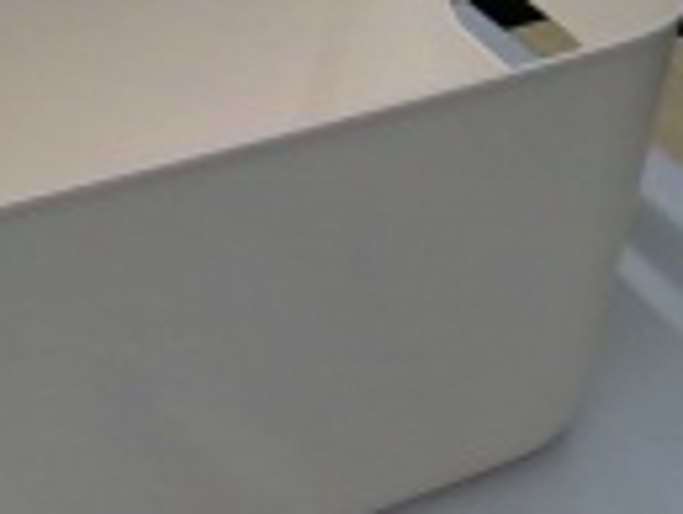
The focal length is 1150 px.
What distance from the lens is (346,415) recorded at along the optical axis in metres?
0.292

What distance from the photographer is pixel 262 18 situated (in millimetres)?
421

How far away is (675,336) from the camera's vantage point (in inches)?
15.54

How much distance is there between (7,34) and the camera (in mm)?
378

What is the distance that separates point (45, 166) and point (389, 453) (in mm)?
180

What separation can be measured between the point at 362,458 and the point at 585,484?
77mm

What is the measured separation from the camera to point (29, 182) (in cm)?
41.4

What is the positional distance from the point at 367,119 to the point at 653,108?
0.082 m

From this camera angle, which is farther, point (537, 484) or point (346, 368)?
point (537, 484)

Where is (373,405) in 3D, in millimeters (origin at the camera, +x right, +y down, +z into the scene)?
(8, 38, 295)

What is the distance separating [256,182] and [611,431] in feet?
0.583

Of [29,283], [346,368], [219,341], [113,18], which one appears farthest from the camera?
[113,18]

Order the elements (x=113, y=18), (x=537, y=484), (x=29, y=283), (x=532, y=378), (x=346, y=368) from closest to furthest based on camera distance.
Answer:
1. (x=29, y=283)
2. (x=346, y=368)
3. (x=532, y=378)
4. (x=537, y=484)
5. (x=113, y=18)

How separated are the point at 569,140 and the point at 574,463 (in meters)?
0.124

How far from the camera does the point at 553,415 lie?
0.336 m

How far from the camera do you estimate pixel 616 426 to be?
0.364m

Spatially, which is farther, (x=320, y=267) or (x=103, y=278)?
(x=320, y=267)

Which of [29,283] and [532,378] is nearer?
[29,283]

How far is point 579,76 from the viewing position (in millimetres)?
257

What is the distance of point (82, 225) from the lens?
0.716 feet

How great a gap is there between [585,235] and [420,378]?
5.4 centimetres

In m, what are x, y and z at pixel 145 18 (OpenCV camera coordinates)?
(-0.069, -0.083, 0.400)

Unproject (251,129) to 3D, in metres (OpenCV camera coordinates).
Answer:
(-0.035, -0.049, 0.446)
